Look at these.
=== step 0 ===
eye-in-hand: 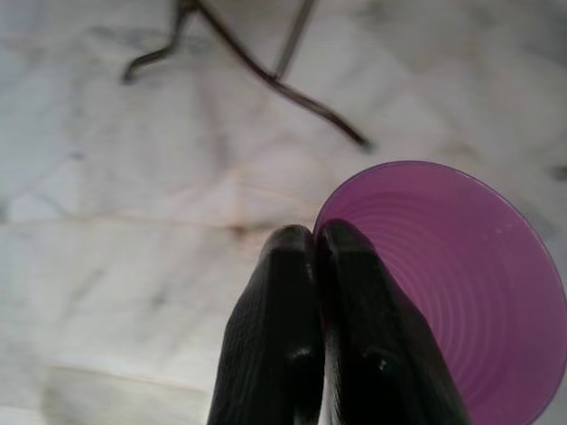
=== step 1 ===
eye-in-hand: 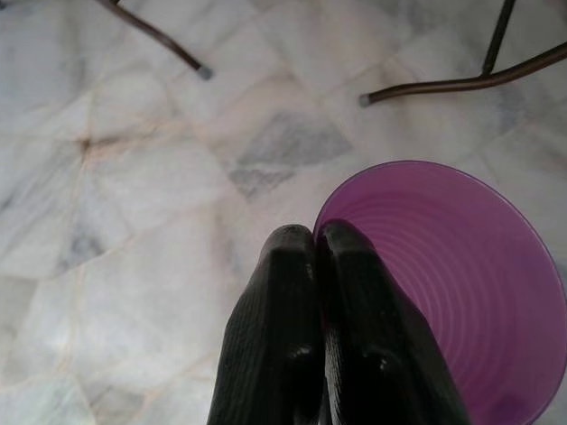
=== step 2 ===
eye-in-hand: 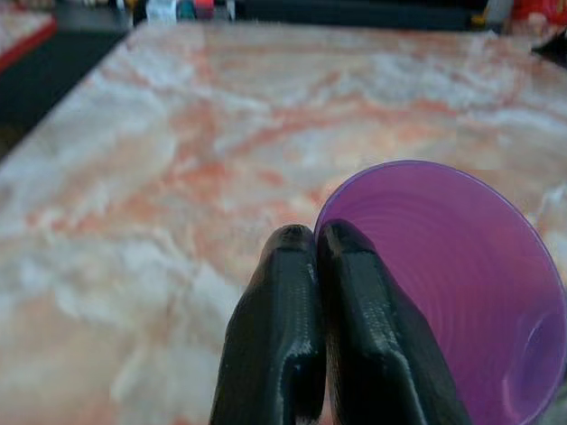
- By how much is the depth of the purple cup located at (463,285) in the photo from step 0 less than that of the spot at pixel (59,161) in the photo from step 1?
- 73 centimetres
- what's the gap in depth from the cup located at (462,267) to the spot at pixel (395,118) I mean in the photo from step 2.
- 32 centimetres
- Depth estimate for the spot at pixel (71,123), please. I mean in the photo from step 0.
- 94 centimetres
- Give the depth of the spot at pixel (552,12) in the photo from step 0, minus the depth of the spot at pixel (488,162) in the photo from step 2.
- 45 centimetres
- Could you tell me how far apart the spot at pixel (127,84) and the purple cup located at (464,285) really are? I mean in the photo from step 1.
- 94 centimetres
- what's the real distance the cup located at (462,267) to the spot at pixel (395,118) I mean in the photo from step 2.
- 36 centimetres
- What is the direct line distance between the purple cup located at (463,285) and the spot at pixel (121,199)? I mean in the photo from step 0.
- 86 centimetres
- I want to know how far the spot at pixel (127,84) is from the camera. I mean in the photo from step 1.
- 89 centimetres
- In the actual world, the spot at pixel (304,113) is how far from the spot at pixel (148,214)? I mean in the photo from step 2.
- 24 centimetres
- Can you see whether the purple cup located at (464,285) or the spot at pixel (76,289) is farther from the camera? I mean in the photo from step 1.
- the spot at pixel (76,289)
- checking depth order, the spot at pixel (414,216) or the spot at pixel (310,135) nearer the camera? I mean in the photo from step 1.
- the spot at pixel (414,216)
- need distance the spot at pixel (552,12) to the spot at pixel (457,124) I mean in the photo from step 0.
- 35 centimetres
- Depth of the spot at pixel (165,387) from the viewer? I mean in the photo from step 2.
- 20 centimetres
